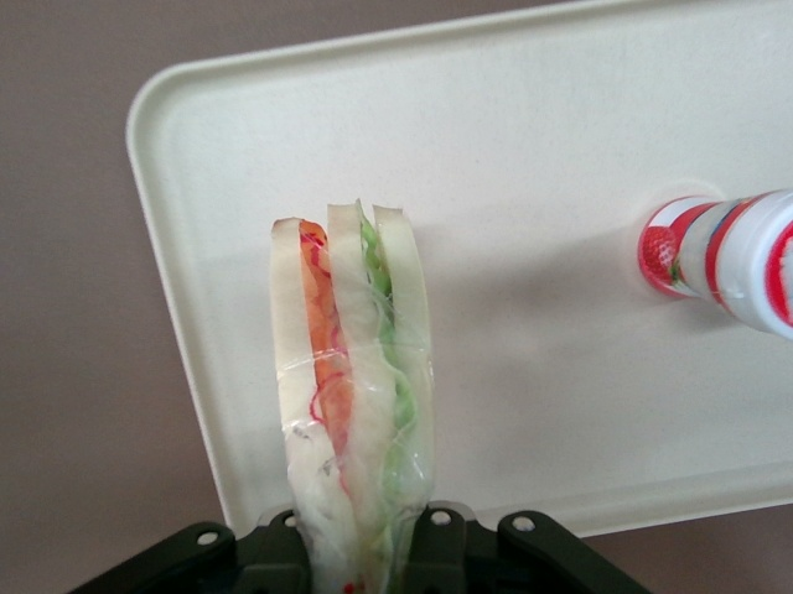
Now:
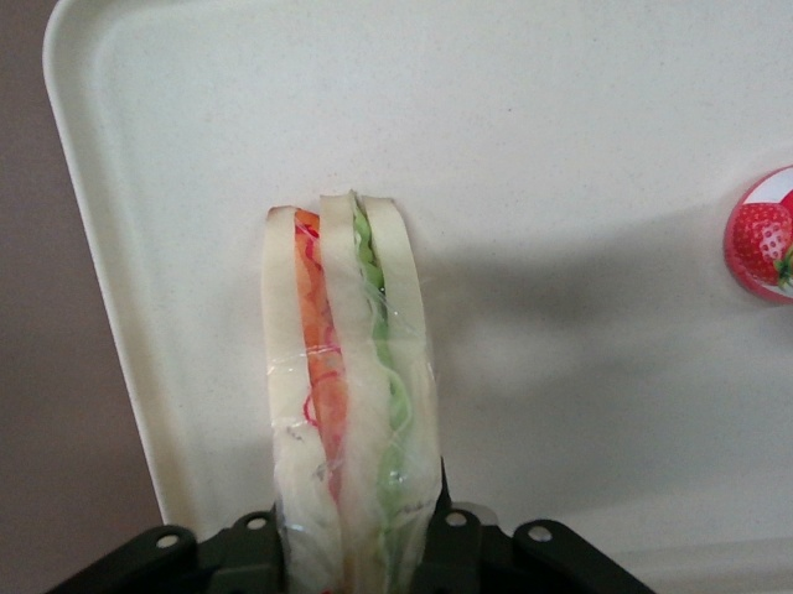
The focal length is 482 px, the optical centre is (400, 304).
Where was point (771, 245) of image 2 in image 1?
[665, 257]
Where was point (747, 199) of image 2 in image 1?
[651, 223]
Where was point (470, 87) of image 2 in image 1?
[447, 145]
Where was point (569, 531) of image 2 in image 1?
on the gripper
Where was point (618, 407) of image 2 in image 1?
[568, 381]
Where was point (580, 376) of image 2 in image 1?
[537, 358]
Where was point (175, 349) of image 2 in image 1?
[224, 350]
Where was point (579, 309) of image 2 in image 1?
[534, 308]
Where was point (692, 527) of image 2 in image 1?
[627, 472]
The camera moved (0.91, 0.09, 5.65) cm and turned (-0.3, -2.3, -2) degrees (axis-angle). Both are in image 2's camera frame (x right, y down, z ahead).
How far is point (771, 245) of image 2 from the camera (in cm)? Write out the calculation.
In image 1: (665, 257)
Lens distortion: small
Without the rotation = (665, 257) rotated by (0.3, 2.3, 2) degrees = (692, 263)
Disparity in x = 692 - 771 = -79 px
Pixels from centre = 692 - 400 = 292 px
Depth = (focal length · move right - pixels from centre · move ahead) / disparity = (482 · 0.91 - 292 · 5.65) / (-79) = (438.62 - 1649.8) / (-79) = -1211.18 / (-79) = 15.3 cm
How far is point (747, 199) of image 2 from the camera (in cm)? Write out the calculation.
In image 1: (651, 223)
Lens distortion: small
Without the rotation = (651, 223) rotated by (0.3, 2.3, 2) degrees = (679, 228)
Disparity in x = 679 - 747 = -68 px
Pixels from centre = 679 - 400 = 279 px
Depth = (focal length · move right - pixels from centre · move ahead) / disparity = (482 · 0.91 - 279 · 5.65) / (-68) = (438.62 - 1576.35) / (-68) = -1137.73 / (-68) = 16.7 cm
